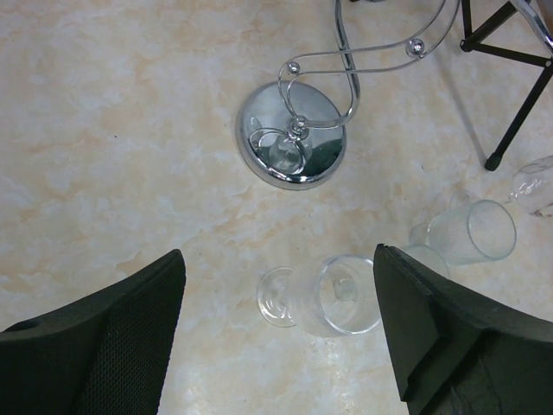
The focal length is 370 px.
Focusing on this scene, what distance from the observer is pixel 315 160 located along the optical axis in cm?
47.5

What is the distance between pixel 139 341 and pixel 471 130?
613 mm

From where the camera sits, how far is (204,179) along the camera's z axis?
450 millimetres

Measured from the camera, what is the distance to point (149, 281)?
0.106m

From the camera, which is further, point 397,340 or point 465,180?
point 465,180

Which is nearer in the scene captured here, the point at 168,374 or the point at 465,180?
the point at 168,374

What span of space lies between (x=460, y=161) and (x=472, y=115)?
0.089 meters

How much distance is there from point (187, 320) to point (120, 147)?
0.692 feet

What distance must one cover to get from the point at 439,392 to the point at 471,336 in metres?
0.024

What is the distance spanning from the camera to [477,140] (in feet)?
1.898

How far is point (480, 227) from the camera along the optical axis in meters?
0.397

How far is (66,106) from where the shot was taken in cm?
42.9

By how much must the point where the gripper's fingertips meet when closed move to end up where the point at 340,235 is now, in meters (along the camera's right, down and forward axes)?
(0.079, 0.017, 0.329)

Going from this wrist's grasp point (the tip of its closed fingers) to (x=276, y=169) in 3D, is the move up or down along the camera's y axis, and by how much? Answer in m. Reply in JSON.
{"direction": "up", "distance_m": 0.065}

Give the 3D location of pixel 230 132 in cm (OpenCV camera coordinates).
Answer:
(-5.8, -9.4, 47.3)

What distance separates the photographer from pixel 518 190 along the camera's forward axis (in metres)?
0.424

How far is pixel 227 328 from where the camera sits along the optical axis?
1.366 ft

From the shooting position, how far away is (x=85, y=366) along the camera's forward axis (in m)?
0.071

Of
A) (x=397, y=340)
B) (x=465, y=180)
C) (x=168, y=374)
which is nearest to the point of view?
(x=397, y=340)

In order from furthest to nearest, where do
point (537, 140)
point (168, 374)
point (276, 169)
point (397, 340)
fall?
point (537, 140)
point (276, 169)
point (168, 374)
point (397, 340)

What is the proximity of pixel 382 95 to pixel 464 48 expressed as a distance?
17.9 cm

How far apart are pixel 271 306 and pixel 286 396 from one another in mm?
99

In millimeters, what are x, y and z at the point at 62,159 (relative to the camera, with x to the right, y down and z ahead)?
(-236, -53, 415)

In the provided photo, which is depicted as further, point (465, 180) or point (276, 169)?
point (465, 180)

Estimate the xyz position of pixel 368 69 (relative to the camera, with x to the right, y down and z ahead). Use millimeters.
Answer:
(138, -207, 556)

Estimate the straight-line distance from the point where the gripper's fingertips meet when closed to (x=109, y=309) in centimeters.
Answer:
7.6

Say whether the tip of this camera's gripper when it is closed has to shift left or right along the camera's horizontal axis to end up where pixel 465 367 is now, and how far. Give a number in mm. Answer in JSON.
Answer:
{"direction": "right", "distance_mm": 37}
